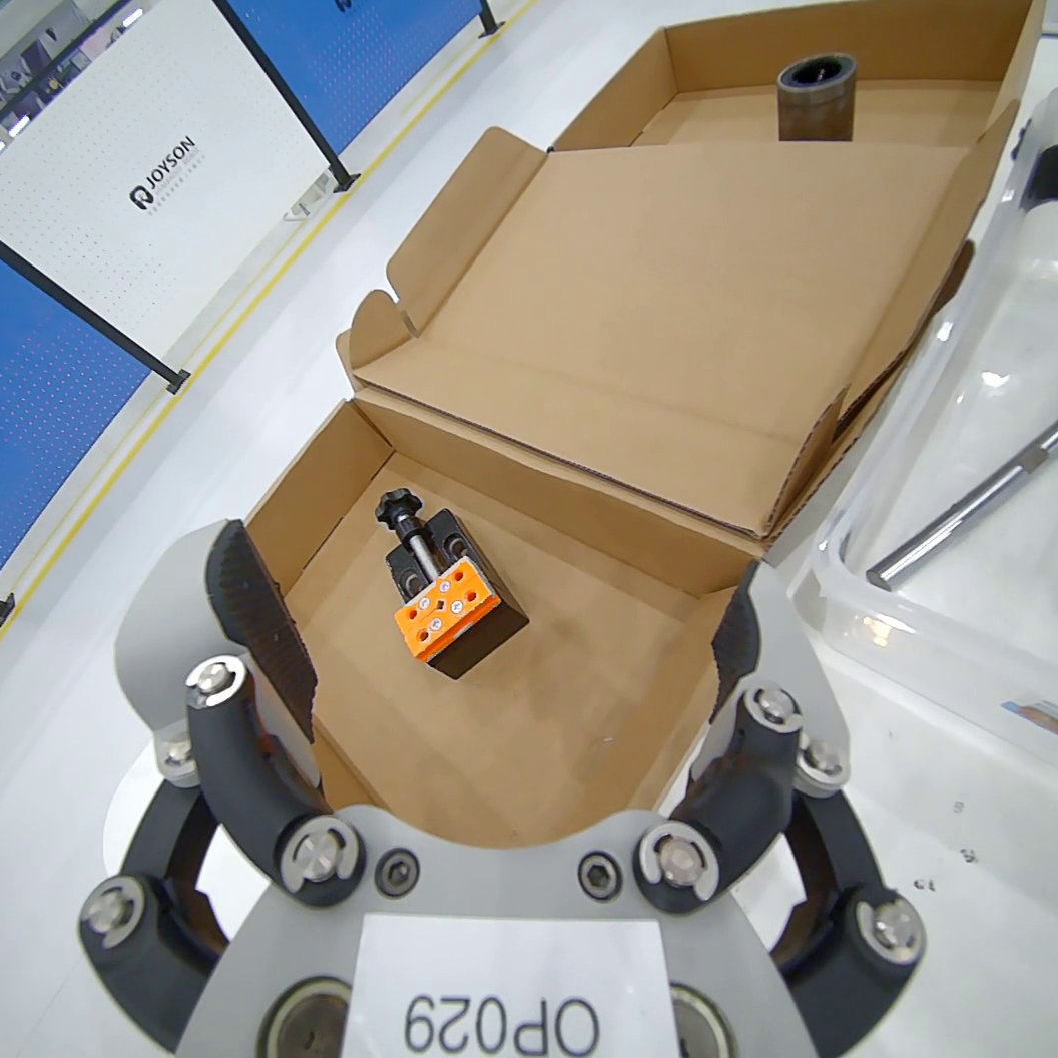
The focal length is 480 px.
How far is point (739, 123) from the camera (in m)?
0.42
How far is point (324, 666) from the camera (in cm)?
34.0
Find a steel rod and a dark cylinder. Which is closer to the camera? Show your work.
Steel rod: at (994, 491), depth ≈ 20.9 cm
Dark cylinder: at (814, 98), depth ≈ 30.1 cm
Compare the depths: 20.9 < 30.1
Closer to the camera: steel rod
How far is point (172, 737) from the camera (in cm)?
7.7
